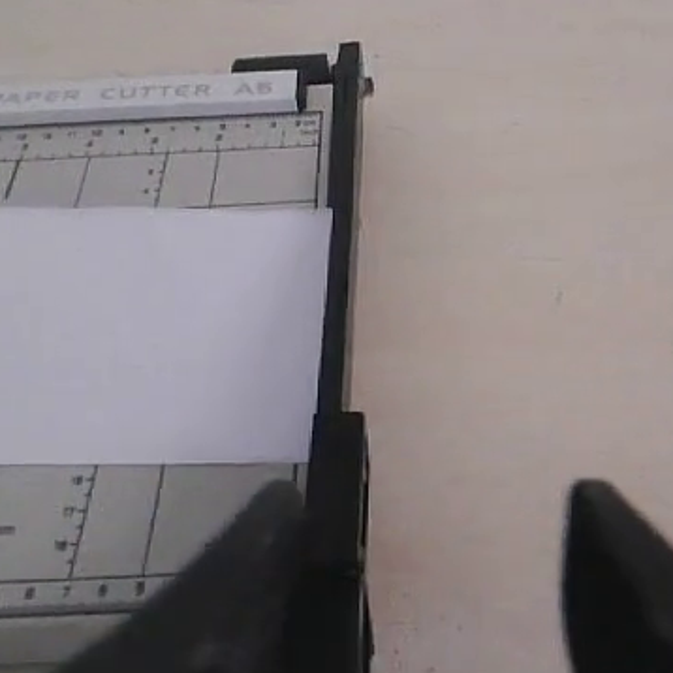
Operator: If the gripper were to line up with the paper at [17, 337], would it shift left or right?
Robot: Left.
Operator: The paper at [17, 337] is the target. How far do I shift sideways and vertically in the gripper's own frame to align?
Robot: Left 13.9 cm and down 4.9 cm.
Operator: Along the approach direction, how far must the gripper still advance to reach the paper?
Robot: 18.7 cm.
